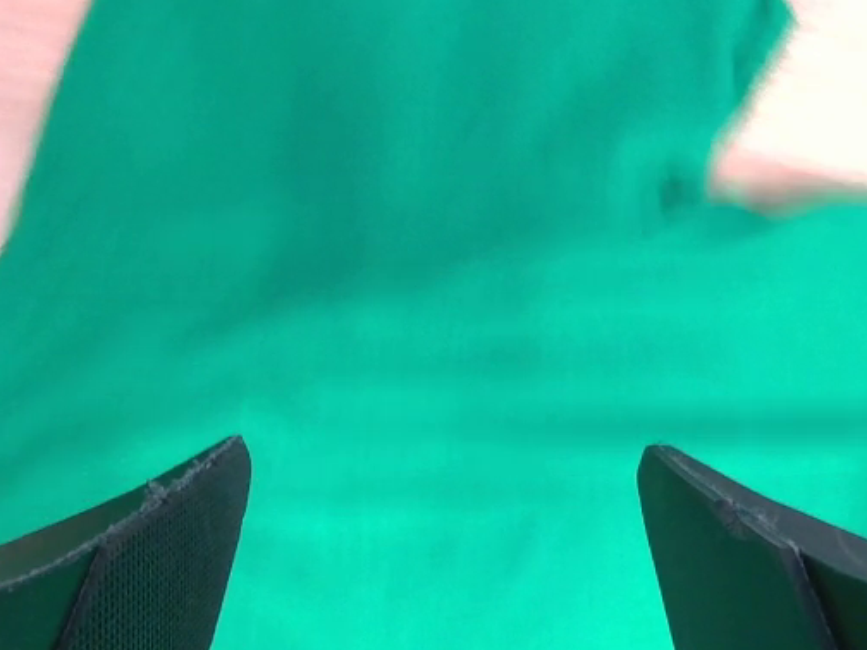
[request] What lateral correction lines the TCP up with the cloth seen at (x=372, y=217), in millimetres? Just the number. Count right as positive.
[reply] -23
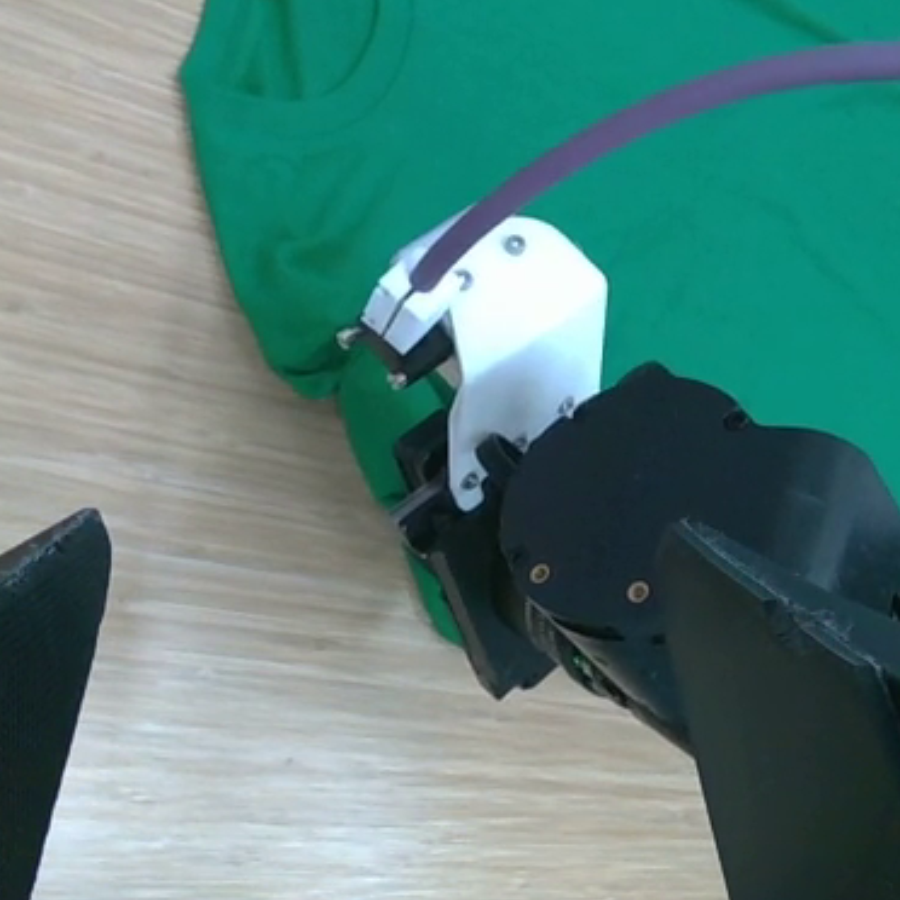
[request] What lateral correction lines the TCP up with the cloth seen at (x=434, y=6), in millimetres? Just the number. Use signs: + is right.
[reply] 18
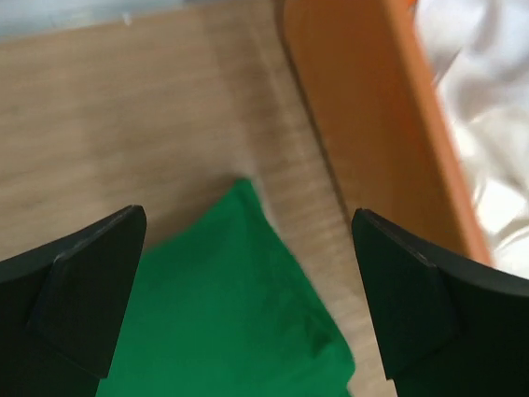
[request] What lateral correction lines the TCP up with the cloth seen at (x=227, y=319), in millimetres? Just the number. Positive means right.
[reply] -18
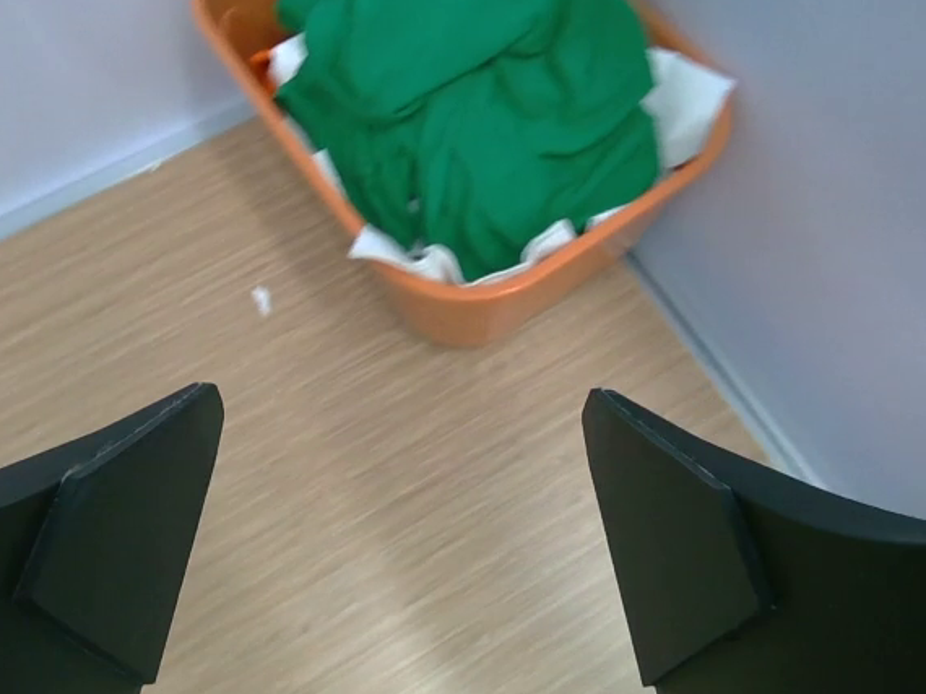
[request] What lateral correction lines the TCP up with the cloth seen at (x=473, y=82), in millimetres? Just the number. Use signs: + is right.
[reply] 43
